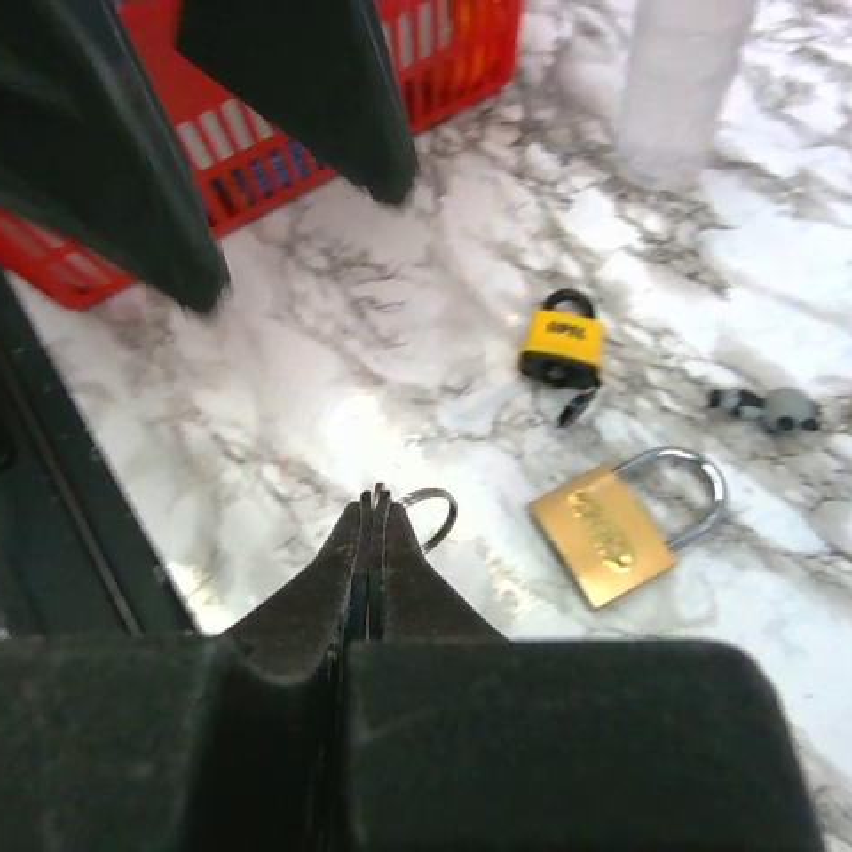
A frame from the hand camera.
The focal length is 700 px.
The span of the brass padlock at (591,519) from edge to edge is 0.06 meters.
The brass padlock at (591,519) has a depth from the camera of 0.37 meters.
